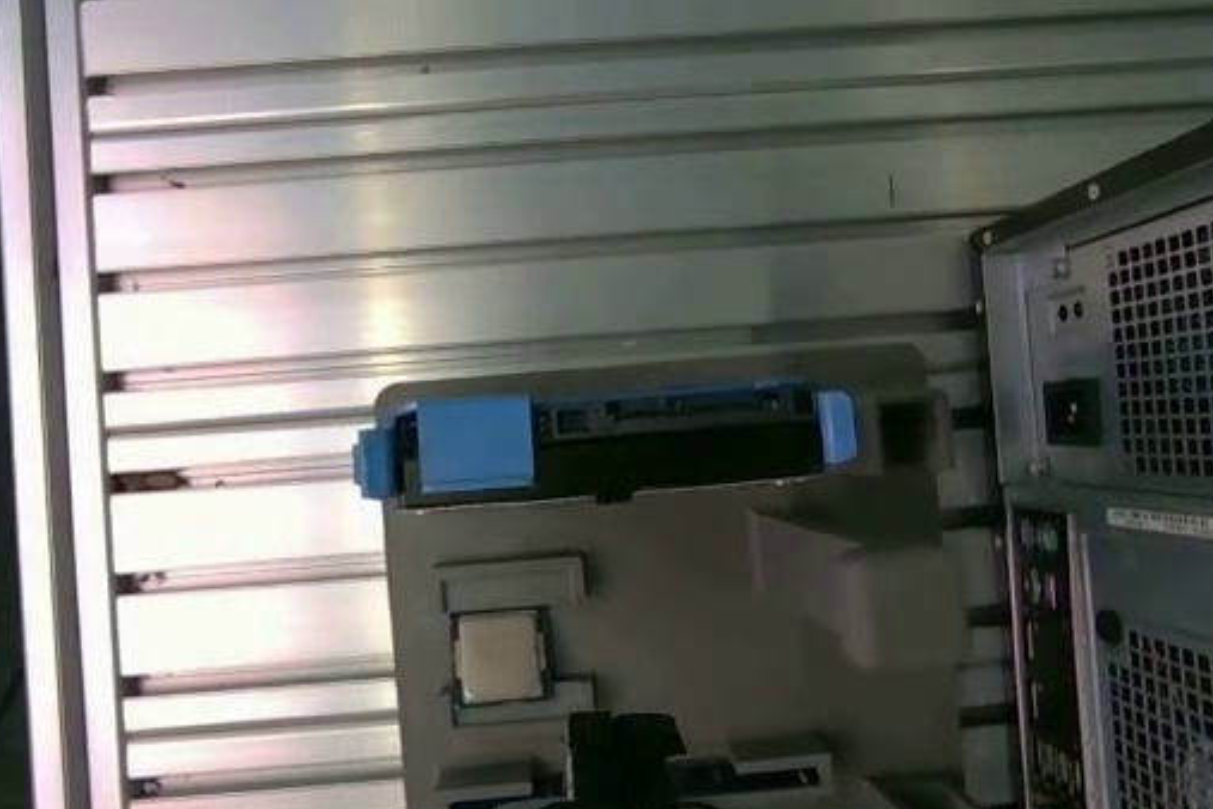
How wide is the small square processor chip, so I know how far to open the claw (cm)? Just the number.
3.4
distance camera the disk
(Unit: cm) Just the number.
22.3
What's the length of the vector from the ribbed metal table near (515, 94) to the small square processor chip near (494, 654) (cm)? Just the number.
22.2
